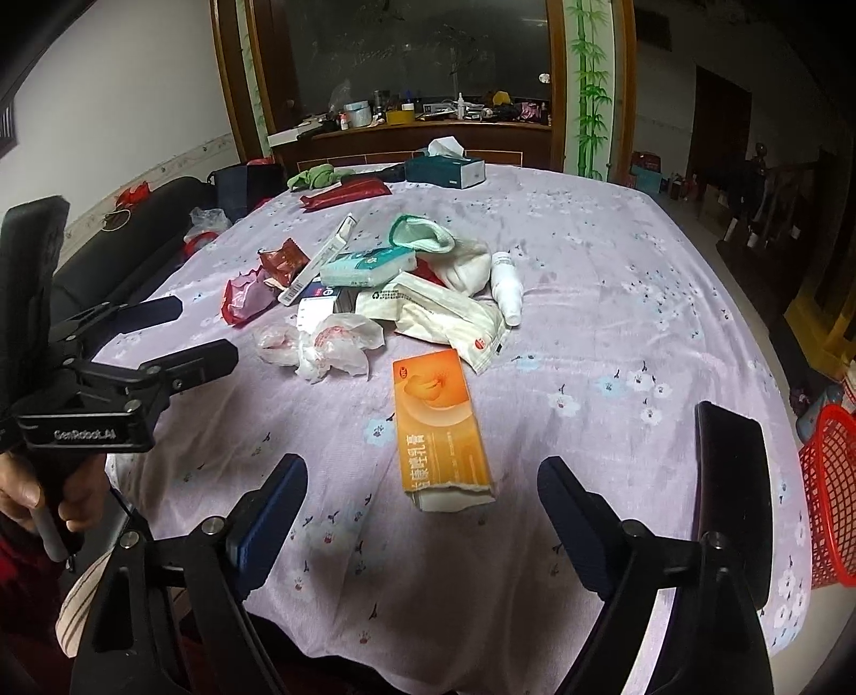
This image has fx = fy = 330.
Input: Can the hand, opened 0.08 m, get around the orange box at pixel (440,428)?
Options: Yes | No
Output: Yes
